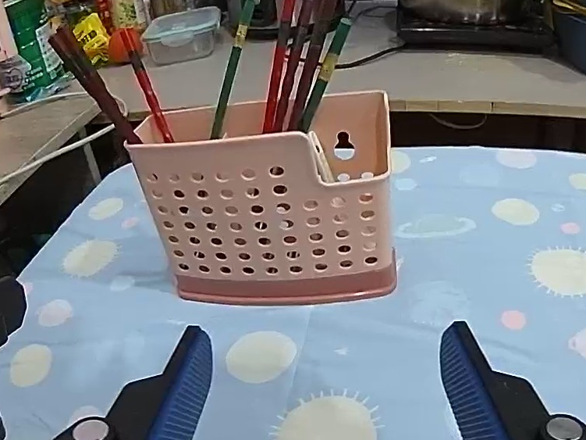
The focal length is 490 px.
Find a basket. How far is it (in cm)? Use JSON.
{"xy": [251, 224], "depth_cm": 34.3}
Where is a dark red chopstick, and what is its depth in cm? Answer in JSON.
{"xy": [277, 66], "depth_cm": 34.0}
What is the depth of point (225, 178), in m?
0.324
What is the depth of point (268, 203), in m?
0.331
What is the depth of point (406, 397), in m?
0.295
